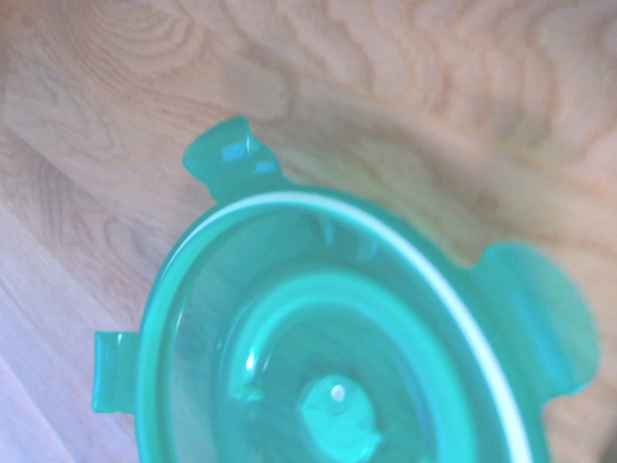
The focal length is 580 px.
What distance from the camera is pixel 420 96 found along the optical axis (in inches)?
6.76

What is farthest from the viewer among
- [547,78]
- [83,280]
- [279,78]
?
[83,280]

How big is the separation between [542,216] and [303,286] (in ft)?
0.259

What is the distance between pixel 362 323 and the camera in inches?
7.23

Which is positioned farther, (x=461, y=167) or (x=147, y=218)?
(x=147, y=218)

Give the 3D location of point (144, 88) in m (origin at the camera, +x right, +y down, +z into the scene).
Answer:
(-0.074, -0.062, 0.263)

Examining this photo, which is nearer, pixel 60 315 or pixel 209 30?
pixel 209 30

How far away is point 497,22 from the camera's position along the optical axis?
155mm

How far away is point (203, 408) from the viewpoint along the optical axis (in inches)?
9.64

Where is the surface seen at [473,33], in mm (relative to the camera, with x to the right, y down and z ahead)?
(44, -52, 160)

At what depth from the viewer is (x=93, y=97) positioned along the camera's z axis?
0.293 meters

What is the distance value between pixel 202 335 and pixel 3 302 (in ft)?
0.718

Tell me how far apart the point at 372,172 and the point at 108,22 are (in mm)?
168

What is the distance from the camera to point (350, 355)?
0.191m

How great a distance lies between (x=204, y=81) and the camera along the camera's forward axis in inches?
9.27

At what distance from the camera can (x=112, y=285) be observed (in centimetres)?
29.5

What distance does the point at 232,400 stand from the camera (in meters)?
0.224

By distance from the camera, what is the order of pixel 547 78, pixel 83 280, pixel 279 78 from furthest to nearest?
pixel 83 280 → pixel 279 78 → pixel 547 78

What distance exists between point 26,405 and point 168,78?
0.814ft

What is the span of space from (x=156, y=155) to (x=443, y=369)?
162 millimetres

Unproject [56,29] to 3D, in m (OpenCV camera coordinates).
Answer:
(-0.134, -0.104, 0.312)

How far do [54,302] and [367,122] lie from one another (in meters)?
0.238

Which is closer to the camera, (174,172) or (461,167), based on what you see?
(461,167)
